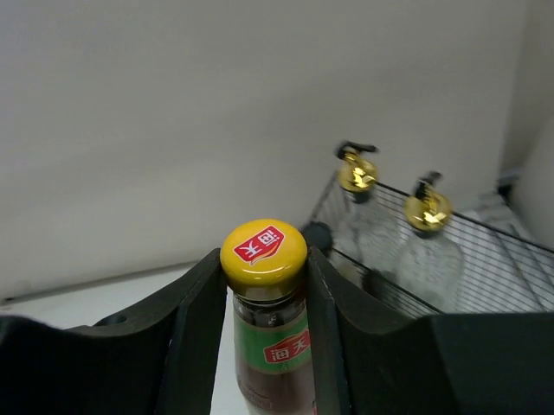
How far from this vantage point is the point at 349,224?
34.5 centimetres

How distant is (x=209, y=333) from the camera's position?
0.347 feet

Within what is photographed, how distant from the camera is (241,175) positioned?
0.587 m

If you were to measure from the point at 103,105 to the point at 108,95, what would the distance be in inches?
0.73

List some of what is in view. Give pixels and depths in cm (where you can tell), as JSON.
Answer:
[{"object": "gold-pourer glass bottles", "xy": [428, 251]}, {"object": "yellow-capped sauce bottle", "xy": [264, 248], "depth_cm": 12.5}]

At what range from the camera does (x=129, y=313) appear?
0.081m

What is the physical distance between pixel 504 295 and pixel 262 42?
488mm

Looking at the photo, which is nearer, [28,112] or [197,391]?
[197,391]

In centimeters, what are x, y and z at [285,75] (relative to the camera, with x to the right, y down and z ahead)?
(0.9, -18.4, 46.7)

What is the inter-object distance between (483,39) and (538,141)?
21.5cm

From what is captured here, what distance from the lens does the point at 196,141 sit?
21.11 inches

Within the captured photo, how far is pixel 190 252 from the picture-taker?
0.721 metres

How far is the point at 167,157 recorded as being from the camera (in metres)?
0.556

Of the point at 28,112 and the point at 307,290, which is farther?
the point at 28,112

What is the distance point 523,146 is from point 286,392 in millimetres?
606

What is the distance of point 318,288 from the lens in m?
0.098

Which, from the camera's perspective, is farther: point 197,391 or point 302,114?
point 302,114

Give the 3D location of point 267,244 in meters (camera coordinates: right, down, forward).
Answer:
(-0.004, 0.013, 0.127)
